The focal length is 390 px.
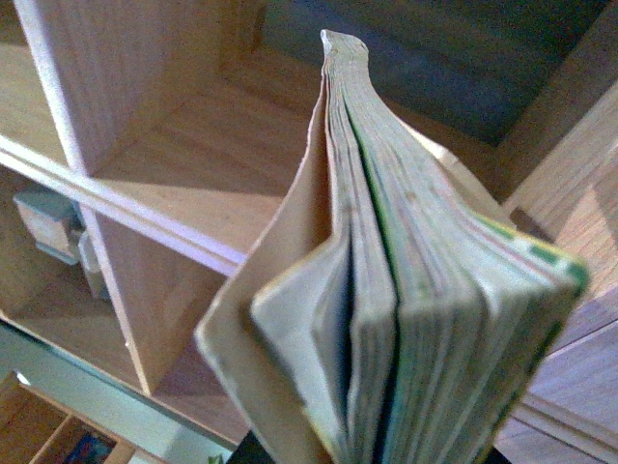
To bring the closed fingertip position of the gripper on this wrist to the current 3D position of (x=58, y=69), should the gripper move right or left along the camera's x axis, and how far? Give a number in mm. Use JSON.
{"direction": "left", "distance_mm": 161}

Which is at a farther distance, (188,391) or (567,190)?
(188,391)

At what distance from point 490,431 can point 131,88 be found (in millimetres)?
323

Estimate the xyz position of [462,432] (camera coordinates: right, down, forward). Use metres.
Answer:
(0.024, 0.031, 0.060)

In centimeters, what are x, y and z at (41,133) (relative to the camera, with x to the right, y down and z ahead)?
(-21.1, -8.1, 30.0)

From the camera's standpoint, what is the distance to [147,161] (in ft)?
1.028

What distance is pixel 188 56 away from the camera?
34.9 centimetres

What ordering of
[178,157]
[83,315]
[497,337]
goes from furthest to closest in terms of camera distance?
1. [83,315]
2. [178,157]
3. [497,337]

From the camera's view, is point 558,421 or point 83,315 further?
point 83,315

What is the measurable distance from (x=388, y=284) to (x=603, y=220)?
0.737ft

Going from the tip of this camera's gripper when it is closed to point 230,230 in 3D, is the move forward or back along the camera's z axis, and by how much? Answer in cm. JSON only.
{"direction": "forward", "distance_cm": 19.0}

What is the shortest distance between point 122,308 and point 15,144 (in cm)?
21.3

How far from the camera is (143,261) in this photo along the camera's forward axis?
0.421 m

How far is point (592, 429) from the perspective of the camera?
277mm

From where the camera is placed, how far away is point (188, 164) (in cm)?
32.2

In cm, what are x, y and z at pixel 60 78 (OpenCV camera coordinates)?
(-15.4, -9.8, 23.6)

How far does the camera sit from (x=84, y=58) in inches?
9.68

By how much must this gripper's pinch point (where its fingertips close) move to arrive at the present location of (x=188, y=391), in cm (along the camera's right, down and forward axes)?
(-24.0, 27.6, 63.8)

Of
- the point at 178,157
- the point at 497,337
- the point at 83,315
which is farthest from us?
the point at 83,315

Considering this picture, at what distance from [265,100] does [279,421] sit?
392 mm

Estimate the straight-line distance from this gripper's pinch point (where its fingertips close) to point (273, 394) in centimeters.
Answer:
3.9

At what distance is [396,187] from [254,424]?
0.160 ft

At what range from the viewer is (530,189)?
0.342m

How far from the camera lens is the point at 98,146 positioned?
0.287 m

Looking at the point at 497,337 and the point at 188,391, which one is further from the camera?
the point at 188,391

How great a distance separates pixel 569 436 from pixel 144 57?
441mm

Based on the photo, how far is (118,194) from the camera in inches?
11.34
